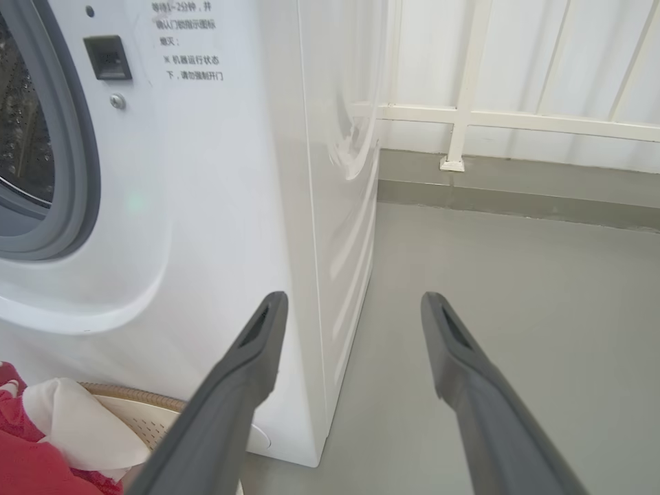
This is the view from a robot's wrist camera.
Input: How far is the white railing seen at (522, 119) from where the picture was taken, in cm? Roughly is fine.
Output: Depth: 85 cm.
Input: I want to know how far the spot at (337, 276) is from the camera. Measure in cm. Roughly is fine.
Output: The spot at (337, 276) sits about 35 cm away.
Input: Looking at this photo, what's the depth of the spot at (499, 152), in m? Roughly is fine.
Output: Maybe 1.02 m.
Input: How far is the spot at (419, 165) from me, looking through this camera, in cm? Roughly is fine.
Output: Roughly 97 cm.
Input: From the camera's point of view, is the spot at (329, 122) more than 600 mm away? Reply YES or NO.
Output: NO.
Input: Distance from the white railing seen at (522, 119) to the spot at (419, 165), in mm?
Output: 283 mm or so.
